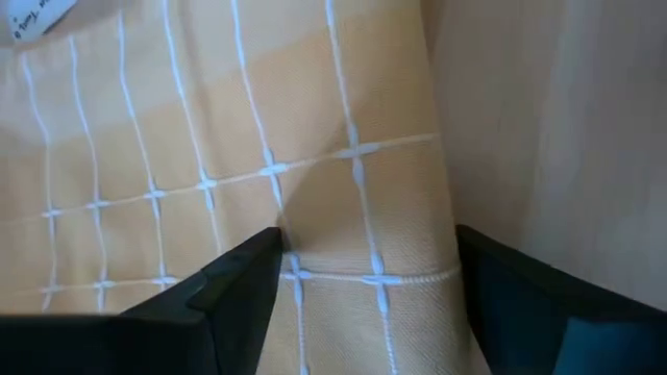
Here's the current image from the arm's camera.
i need the depth for the surface at (142, 233)
I'd say 5.7 inches.

What's the range from the camera to the surface at (239, 174)?
About 4.7 inches from the camera.

Of the surface at (21, 24) and the surface at (554, 188), which is a longer way from the camera?
The surface at (21, 24) lies farther out.

What distance is the surface at (575, 86) from the camera at?
Estimated at 3.7 inches.

Measure how far the surface at (239, 174) and the surface at (639, 50) are from each other.
approx 4.8 inches

Estimate the distance from the camera to the surface at (639, 50).
Estimated at 3.5 inches.

i need the depth for the surface at (516, 67)
3.9 inches or so.

